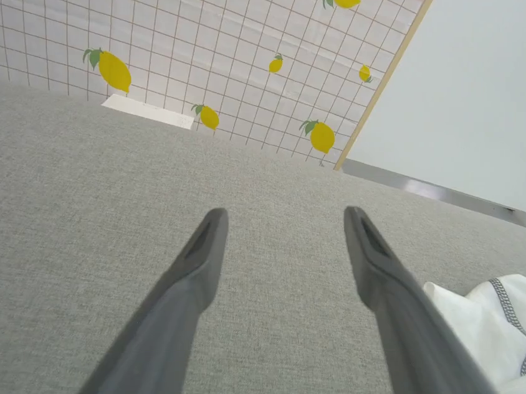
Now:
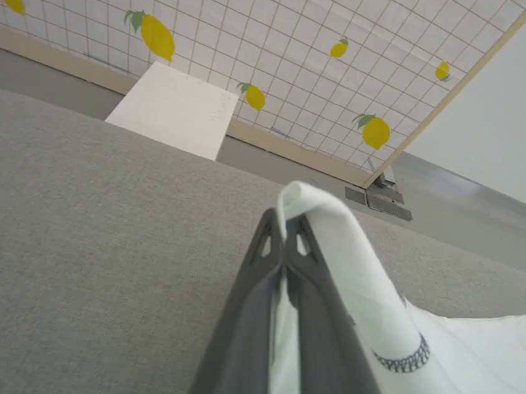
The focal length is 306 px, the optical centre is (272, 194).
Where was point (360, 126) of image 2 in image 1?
[307, 132]
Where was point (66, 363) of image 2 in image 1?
[38, 213]
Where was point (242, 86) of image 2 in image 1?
[196, 108]
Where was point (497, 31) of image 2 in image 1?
[399, 34]
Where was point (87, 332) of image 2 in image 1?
[57, 197]
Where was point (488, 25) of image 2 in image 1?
[391, 30]
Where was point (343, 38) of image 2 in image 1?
[277, 55]
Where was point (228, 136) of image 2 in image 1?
hidden
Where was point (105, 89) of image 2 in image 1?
hidden
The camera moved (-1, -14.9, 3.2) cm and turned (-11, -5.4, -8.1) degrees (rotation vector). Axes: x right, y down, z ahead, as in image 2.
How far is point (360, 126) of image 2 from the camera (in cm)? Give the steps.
Match in image 1: (307, 132)
Lens distortion: small
Without the rotation = (307, 132) rotated by (11, 5.4, 8.1) degrees = (353, 74)
Shift in y = 74 - 126 = -52 px
Pixels from centre = 74 - 194 = -120 px
Depth = (focal length · move down - pixels from centre · move ahead) / shift = (306 · (-14.9) - (-120) · 3.2) / (-52) = (-4559.4 - (-384)) / (-52) = -4175.4 / (-52) = 80.3 cm
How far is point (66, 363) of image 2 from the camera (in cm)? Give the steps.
Match in image 1: (38, 213)
Lens distortion: too large to triangulate
Estimated depth ≈ 17.7 cm
